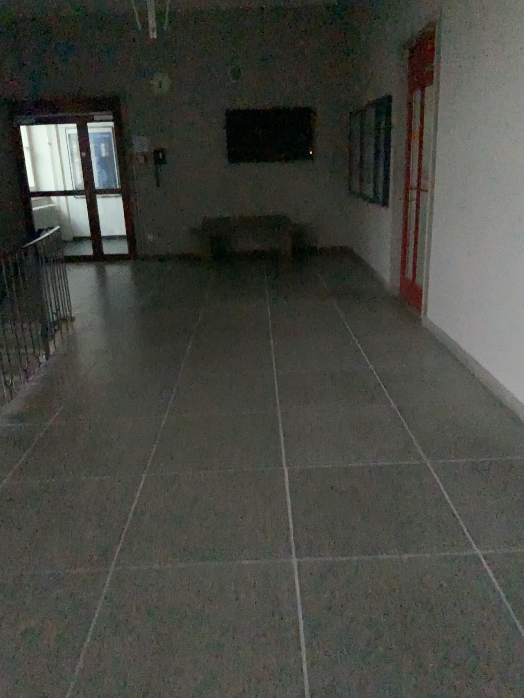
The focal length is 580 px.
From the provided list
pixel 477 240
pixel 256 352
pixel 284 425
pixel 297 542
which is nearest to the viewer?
pixel 297 542

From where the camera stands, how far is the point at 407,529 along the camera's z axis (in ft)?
7.65

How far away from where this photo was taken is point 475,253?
3.85 m

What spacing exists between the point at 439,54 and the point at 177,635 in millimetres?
4431

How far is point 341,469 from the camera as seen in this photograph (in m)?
2.80

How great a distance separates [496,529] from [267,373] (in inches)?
79.8

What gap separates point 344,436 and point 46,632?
1.73m

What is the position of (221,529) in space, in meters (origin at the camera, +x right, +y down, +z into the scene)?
(-0.16, 0.77, 2.39)

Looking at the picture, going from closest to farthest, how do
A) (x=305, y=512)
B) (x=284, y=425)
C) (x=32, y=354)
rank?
1. (x=305, y=512)
2. (x=284, y=425)
3. (x=32, y=354)

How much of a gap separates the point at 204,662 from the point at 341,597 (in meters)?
0.51

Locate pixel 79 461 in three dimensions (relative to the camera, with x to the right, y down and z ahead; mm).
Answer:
(-935, 616, 2996)

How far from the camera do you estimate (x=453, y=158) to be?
4.22 m

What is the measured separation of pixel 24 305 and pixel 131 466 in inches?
72.8

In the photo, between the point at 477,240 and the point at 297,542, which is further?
the point at 477,240

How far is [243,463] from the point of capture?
2.89m

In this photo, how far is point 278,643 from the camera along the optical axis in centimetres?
181

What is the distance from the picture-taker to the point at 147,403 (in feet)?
12.0

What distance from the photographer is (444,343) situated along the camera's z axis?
4.45 metres

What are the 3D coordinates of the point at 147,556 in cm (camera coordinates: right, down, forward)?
(-44, 83, 225)

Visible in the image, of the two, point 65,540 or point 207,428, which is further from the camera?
point 207,428

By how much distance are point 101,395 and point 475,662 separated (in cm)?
276

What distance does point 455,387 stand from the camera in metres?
3.67

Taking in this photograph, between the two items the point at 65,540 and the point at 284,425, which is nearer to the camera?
the point at 65,540
